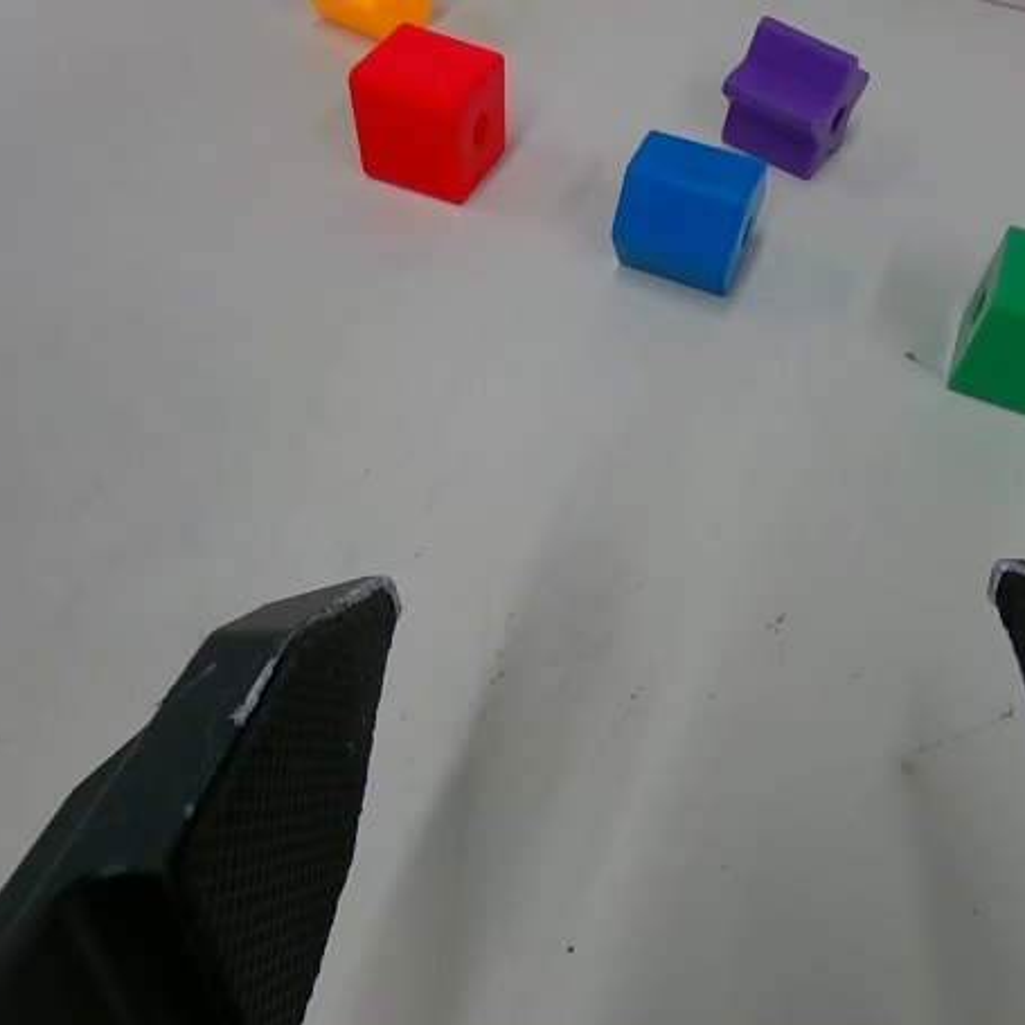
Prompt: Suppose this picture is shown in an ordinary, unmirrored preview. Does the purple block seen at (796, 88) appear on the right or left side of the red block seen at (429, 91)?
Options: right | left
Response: right

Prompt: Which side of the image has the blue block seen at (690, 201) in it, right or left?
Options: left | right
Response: right

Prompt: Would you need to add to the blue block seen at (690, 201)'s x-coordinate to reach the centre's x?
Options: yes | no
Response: no

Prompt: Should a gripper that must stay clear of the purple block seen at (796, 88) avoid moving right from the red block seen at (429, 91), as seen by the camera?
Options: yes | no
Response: yes

